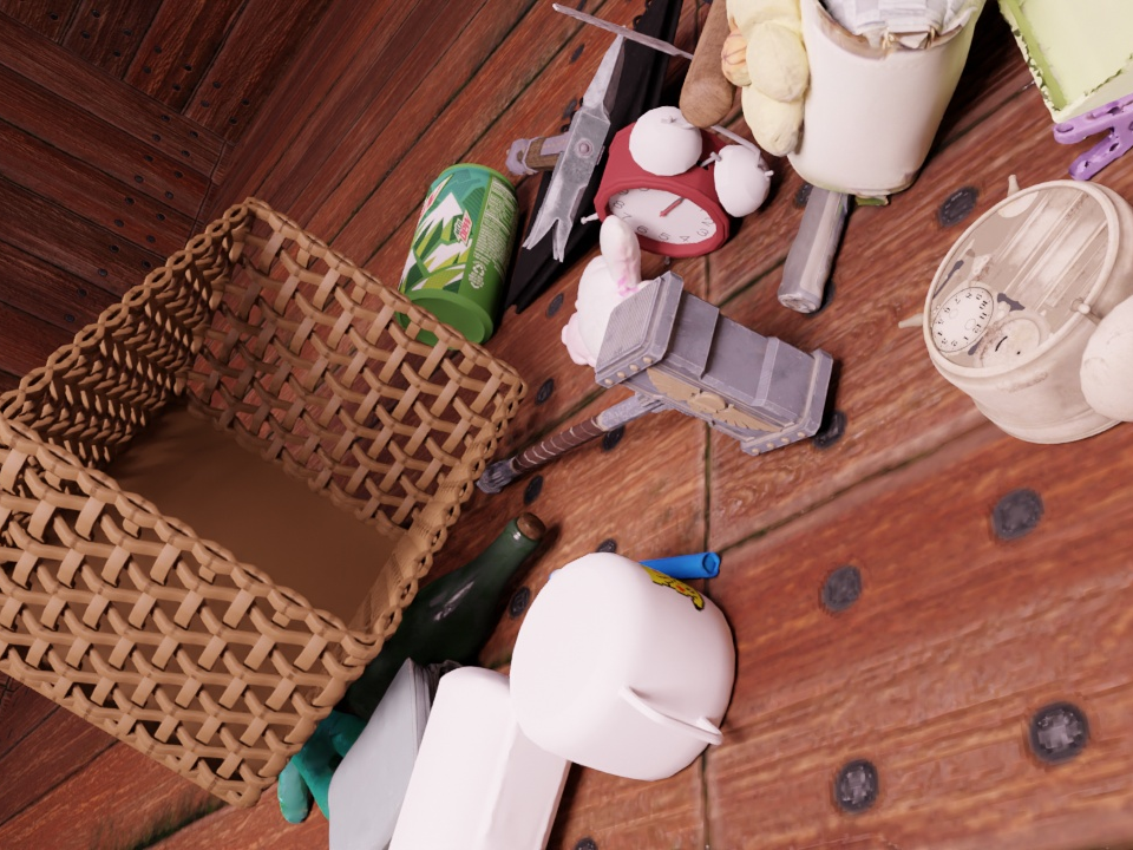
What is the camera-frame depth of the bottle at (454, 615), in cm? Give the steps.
Edges: (514, 518), (368, 718)
True size parallel to the image plane ≈ 15.4 cm
Apparent size = √((514 − 368)² + (718 − 518)²) = 248 px
Focal length ≈ 1080 px
Distance from the camera = focal length × true size / apparent size = 1080 × 15.4 / 248 = 67.1 cm
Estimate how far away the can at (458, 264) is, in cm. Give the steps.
Edges: (484, 166), (444, 323)
True size parallel to the image plane ≈ 13.7 cm
Apparent size = √((484 − 444)² + (323 − 166)²) = 162 px
Distance from the camera = focal length × true size / apparent size = 1080 × 13.7 / 162 = 91.3 cm
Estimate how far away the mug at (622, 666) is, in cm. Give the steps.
Edges: (619, 555), (619, 777)
True size parallel to the image plane ≈ 10.1 cm
Apparent size = 777 − 555 = 222 px
Distance from the camera = focal length × true size / apparent size = 1080 × 10.1 / 222 = 49.1 cm
